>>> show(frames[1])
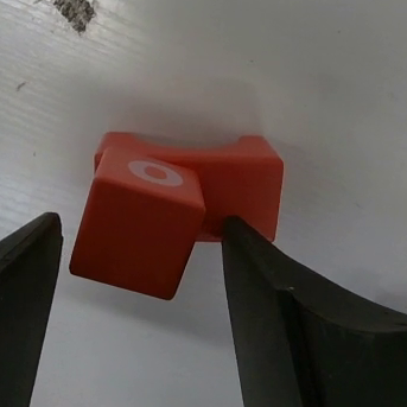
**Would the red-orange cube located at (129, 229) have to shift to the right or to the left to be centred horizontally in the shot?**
right

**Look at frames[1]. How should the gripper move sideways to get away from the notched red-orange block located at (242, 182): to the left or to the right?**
left

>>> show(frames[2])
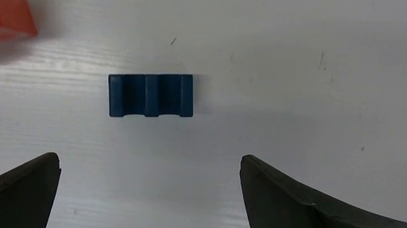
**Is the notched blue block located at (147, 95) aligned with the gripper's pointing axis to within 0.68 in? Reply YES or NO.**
NO

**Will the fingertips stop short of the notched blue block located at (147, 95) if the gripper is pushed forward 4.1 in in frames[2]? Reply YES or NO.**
NO

